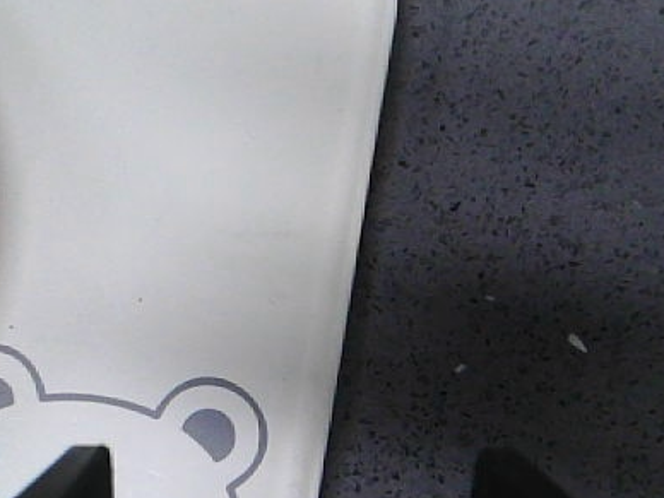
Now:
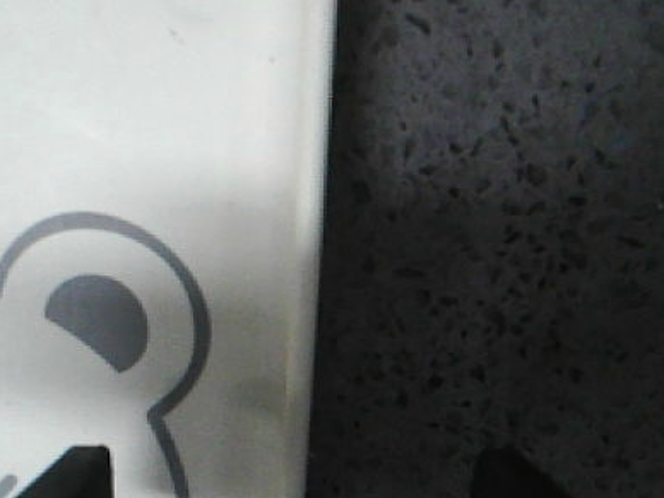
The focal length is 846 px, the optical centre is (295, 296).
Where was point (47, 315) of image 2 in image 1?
[182, 429]
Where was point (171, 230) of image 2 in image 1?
[256, 390]
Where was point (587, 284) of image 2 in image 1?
[449, 435]
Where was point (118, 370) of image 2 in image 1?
[215, 461]
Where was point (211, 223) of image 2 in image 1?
[276, 388]
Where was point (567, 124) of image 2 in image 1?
[441, 360]
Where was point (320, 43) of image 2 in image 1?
[340, 312]
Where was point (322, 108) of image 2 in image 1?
[338, 339]
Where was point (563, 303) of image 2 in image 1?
[438, 443]
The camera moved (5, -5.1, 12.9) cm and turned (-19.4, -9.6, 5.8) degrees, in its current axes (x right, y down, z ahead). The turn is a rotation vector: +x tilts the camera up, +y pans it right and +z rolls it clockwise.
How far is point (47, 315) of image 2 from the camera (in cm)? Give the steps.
Same point in image 1: (182, 429)
Lens distortion: small
With the camera's turn undone = (182, 429) rotated by (19.4, 9.6, -5.8) degrees = (325, 143)
Shift in x = 325 − 47 = 278 px
Pixels from centre = 325 − 295 = 30 px
Depth = (focal length × move right − pixels from centre × move ahead) / shift = (846 × 5 − 30 × 12.9) / 278 = (4230 − 387) / 278 = 3843 / 278 = 13.8 cm
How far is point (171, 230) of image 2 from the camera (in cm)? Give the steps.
Same point in image 1: (256, 390)
Lens distortion: small
With the camera's turn undone = (256, 390) rotated by (19.4, 9.6, -5.8) degrees = (395, 95)
Shift in x = 395 − 171 = 224 px
Pixels from centre = 395 − 295 = 100 px
Depth = (focal length × move right − pixels from centre × move ahead) / shift = (846 × 5 − 100 × 12.9) / 224 = (4230 − 1290) / 224 = 2940 / 224 = 13.1 cm
